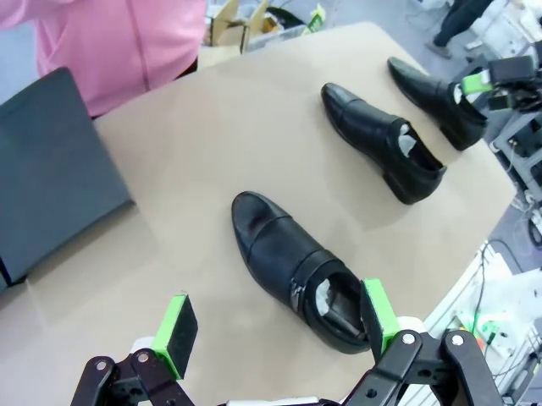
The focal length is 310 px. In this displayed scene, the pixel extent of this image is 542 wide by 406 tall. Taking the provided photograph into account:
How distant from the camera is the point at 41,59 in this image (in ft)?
1.445

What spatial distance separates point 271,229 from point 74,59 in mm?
492

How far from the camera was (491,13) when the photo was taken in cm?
242.1

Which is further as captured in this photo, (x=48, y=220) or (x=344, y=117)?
(x=344, y=117)

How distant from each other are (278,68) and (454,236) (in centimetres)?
47.8

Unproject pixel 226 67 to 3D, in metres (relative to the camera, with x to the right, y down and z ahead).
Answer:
(-0.089, -0.276, 0.555)

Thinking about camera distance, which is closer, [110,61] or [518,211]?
[110,61]

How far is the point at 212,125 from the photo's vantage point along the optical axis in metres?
0.503

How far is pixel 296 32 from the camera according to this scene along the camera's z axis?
175.9 centimetres

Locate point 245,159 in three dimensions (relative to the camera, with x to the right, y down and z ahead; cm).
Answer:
(-4.3, -7.9, 49.0)

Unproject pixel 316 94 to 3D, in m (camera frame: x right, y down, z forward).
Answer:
(0.086, -0.222, 0.567)

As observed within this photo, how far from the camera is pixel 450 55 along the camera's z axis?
2371 mm

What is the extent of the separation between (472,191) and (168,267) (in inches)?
23.86

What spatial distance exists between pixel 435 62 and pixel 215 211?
107.38 inches

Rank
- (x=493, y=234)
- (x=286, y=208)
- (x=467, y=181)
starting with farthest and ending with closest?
(x=493, y=234) > (x=467, y=181) > (x=286, y=208)

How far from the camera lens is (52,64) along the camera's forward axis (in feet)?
1.467

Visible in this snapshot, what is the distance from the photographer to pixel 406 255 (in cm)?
48.1

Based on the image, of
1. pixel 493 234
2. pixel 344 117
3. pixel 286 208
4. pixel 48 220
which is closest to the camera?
pixel 48 220

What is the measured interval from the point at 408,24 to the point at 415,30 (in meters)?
0.083

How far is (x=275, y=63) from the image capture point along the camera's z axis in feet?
1.903

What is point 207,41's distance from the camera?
1560 mm

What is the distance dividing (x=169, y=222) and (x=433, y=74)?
259.0 cm

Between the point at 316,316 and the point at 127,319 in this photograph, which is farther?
the point at 127,319
